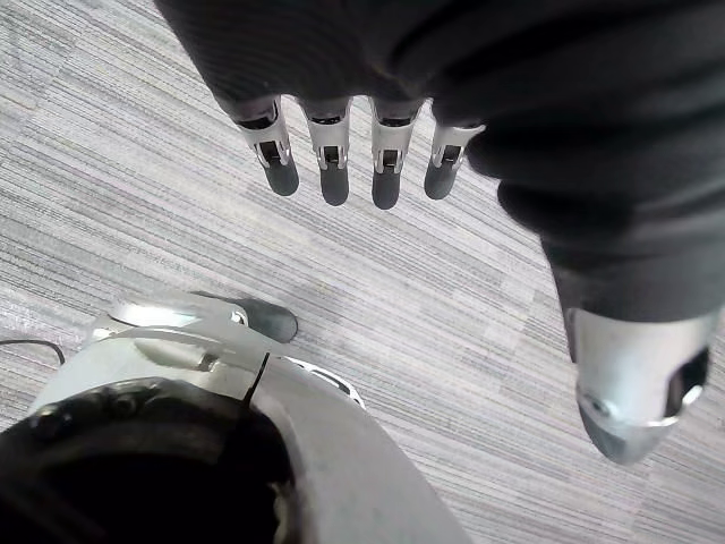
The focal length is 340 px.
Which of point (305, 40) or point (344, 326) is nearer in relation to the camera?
point (305, 40)

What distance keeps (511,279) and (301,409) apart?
598mm

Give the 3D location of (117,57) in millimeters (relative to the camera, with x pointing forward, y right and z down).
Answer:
(509, -380, -333)

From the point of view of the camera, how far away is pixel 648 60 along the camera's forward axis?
0.145ft

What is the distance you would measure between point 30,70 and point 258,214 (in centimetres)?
37.1

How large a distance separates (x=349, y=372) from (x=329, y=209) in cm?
27.9

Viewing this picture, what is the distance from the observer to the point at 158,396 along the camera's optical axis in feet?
0.477

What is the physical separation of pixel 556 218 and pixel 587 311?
0.023m

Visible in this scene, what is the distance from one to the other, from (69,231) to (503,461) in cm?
80.8

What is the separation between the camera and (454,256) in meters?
0.636

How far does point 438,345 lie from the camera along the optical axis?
0.624 meters

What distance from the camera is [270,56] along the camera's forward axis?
7.4 cm

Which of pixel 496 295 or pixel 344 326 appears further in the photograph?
pixel 496 295

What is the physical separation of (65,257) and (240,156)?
0.951 feet

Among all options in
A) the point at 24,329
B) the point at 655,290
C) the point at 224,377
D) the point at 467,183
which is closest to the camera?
the point at 655,290

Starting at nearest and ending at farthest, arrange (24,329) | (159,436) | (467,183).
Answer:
(159,436) → (24,329) → (467,183)

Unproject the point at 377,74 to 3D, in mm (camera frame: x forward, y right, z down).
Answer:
(75, 1, -45)

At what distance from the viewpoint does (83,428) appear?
122mm

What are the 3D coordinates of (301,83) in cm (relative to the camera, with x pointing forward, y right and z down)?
(8.2, -1.7, -4.7)

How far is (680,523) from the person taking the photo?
0.750 metres

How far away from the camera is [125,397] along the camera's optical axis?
5.52 inches

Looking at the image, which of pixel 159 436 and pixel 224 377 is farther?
pixel 224 377

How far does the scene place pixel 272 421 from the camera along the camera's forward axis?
0.140 metres
